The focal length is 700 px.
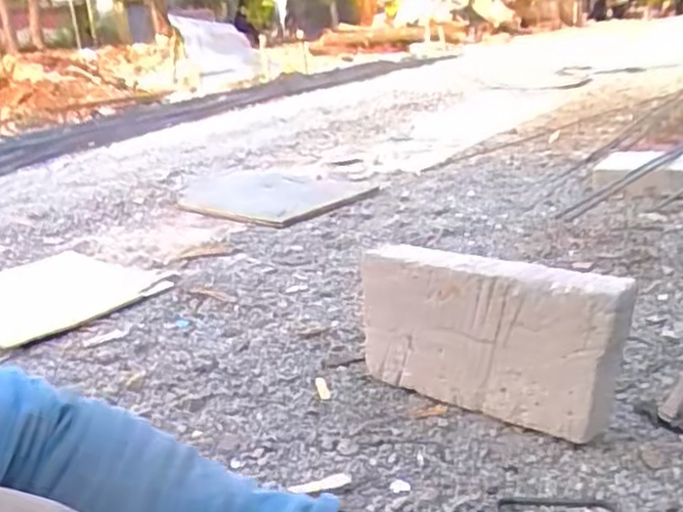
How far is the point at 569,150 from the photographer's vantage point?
8.214ft

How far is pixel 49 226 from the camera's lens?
203.4 cm

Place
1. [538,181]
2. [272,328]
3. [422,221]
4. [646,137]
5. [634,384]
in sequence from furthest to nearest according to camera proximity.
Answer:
[646,137], [538,181], [422,221], [272,328], [634,384]

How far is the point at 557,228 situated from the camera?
1.592 metres

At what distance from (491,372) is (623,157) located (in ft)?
4.245

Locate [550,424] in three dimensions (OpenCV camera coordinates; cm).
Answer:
(25.2, 20.4, 84.8)

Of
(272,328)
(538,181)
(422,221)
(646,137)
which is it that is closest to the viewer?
(272,328)

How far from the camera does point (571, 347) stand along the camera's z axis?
797 mm

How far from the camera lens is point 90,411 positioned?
36.4 centimetres

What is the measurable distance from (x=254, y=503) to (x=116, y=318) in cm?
104.5

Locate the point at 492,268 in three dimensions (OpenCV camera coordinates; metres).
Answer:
(0.192, 0.016, 0.891)

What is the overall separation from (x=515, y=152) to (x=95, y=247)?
57.22 inches

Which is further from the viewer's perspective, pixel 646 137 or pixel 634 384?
pixel 646 137

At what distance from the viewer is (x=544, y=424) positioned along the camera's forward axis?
0.853 meters

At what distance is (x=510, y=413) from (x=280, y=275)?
2.293 ft

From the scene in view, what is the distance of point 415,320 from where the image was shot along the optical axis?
0.953 m

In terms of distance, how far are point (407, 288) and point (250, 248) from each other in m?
0.781

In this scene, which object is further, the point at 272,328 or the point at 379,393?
the point at 272,328

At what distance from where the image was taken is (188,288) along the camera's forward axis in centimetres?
144.0

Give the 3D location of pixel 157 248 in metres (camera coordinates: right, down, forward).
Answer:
(-0.455, -0.018, 1.726)

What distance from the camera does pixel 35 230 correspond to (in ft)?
6.579

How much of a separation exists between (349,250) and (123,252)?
59.2 centimetres

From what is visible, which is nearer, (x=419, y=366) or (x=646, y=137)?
(x=419, y=366)
